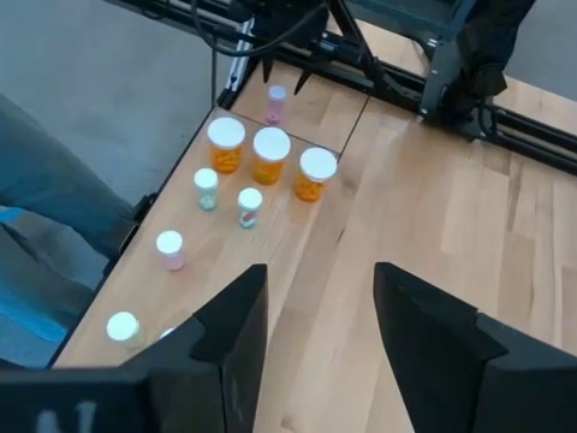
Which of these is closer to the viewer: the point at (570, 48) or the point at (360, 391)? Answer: point at (360, 391)
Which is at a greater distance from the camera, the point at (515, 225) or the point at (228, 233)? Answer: point at (515, 225)
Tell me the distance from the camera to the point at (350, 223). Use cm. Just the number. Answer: 57.2
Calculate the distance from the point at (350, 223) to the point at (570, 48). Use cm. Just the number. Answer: 264.1
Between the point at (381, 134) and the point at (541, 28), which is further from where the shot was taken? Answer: point at (541, 28)
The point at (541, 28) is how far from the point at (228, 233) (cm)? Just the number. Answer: 281.9
